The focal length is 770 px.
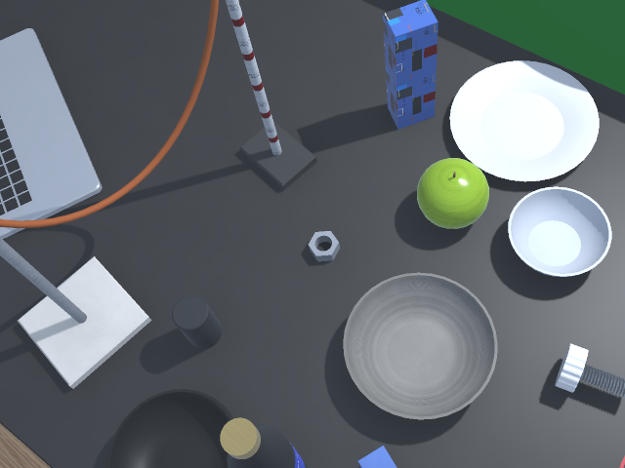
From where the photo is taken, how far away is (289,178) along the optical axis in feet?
3.184

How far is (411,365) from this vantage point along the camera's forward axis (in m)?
0.857

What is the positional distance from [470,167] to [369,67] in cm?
24.7

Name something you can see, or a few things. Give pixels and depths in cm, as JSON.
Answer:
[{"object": "plate", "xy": [524, 121], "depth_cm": 97.8}, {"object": "box", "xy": [410, 62], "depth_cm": 88.7}, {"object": "nut", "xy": [320, 239], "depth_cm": 93.3}, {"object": "bottle", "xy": [258, 447], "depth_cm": 62.5}]

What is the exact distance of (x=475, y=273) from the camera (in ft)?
2.952

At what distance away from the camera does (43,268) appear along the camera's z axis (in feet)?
3.187

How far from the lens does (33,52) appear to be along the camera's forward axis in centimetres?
111.8

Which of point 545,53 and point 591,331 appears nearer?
point 591,331

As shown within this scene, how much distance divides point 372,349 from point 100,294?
0.335 meters

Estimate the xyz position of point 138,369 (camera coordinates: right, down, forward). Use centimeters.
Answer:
(-20.3, 15.8, 89.7)

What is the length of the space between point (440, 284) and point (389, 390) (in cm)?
13.2

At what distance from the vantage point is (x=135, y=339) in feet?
2.999

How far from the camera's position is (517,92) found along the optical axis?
999 millimetres

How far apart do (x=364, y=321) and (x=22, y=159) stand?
0.519 metres

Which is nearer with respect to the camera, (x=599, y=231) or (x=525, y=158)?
(x=599, y=231)

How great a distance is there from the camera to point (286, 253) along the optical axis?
94.0cm

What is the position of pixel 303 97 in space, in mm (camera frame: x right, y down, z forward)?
(-13, -184, 1040)

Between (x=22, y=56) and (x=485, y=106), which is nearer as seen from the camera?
(x=485, y=106)
